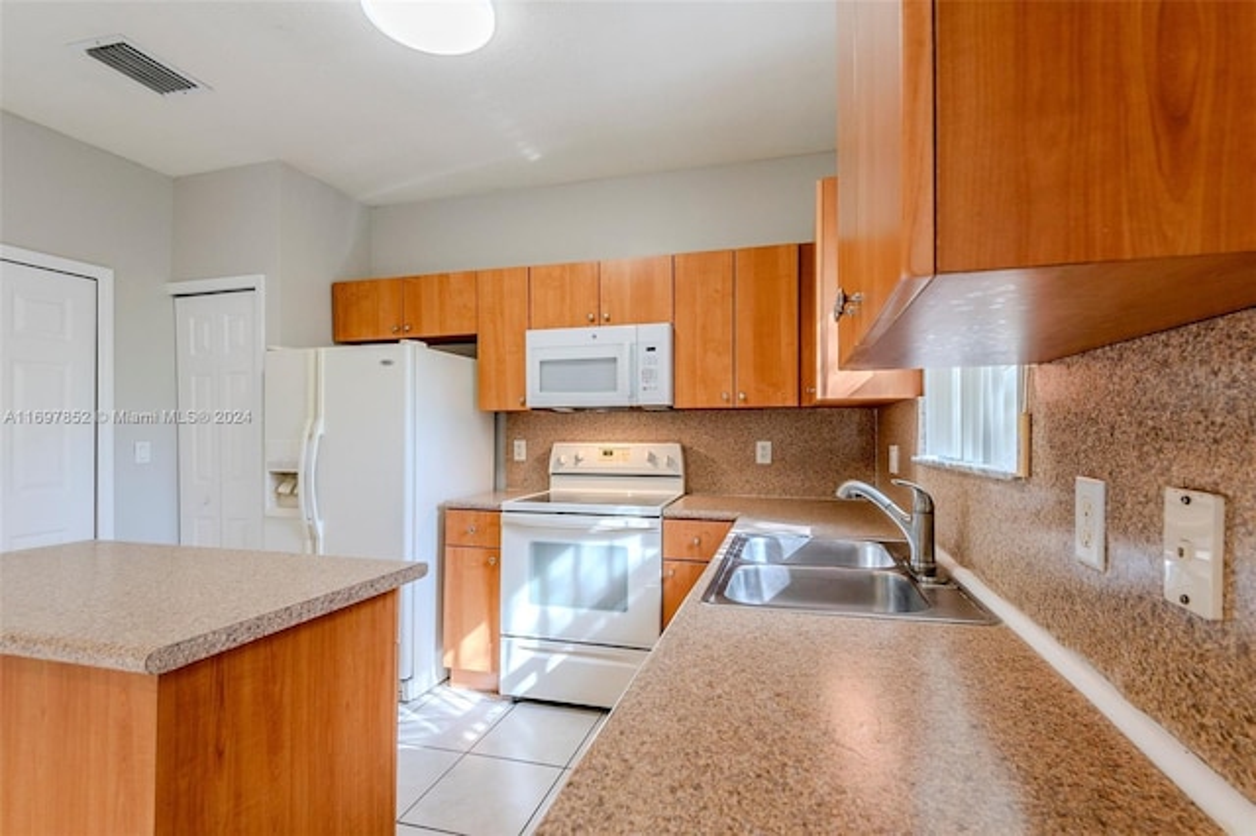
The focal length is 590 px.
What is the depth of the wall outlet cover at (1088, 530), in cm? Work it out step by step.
Endpoints: (1090, 477), (1090, 567)
True size ≈ 11.6 cm
Size in the image = 567 − 477 = 90 px
Distance from the camera = focal length × true size / size in the image = 590 × 11.6 / 90 = 76.0 cm
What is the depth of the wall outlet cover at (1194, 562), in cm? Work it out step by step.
Endpoints: (1193, 490), (1193, 615)
True size ≈ 11.7 cm
Size in the image = 615 − 490 = 125 px
Distance from the camera = focal length × true size / size in the image = 590 × 11.7 / 125 = 55.2 cm
